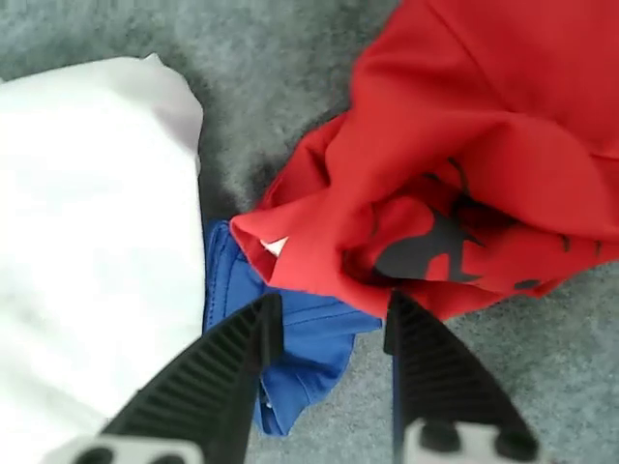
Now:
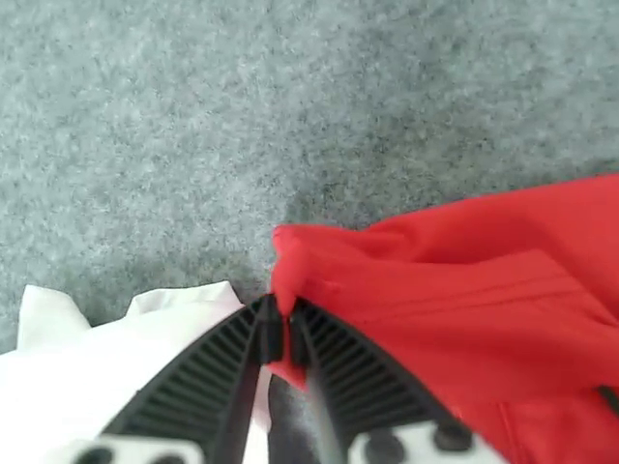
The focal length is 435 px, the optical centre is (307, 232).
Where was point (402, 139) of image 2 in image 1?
out of view
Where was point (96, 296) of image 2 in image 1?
[24, 74]
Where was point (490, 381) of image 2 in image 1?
[381, 127]
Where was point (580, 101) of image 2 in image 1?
out of view
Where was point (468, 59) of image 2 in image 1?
out of view
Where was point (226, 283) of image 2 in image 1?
[154, 58]
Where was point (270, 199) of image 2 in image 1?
out of view
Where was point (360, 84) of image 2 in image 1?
out of view
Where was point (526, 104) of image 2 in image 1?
out of view
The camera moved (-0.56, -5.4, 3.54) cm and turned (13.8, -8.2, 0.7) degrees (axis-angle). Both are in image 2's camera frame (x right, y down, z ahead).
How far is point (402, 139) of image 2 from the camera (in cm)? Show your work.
Same point in image 1: out of view, so can't triangulate
Depth ≈ 19.0 cm
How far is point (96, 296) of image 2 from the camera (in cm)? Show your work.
Same point in image 1: (24, 74)
Lens distortion: small
Corrected for the turn = (24, 74) rotated by (-13.8, 8.2, -0.7) degrees = (116, 195)
Disparity in y = 195 − 296 = -101 px
Pixels from centre = 195 − 232 = -37 px
Depth = (focal length × move down − pixels from centre × move ahead) ÷ disparity = (435 × (-5.4) − (-37) × 3.54) ÷ (-101) = (-2349 − (-130.98)) ÷ (-101) = -2218.02 ÷ (-101) = 22.0 cm
